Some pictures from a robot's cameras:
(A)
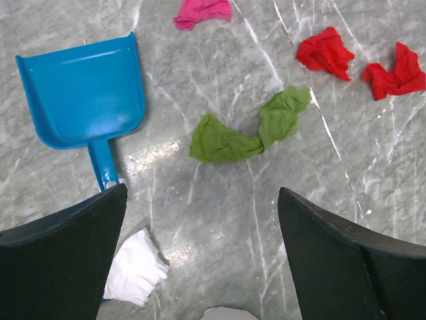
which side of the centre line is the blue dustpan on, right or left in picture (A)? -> Left
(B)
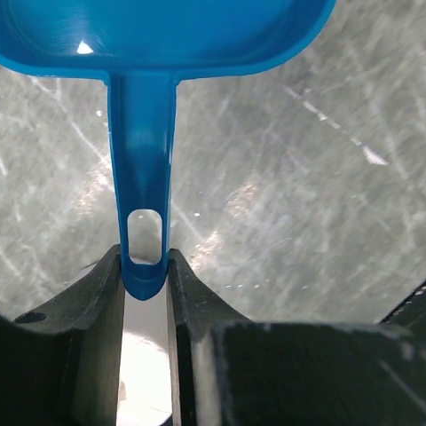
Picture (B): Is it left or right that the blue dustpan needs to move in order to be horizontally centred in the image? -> Right
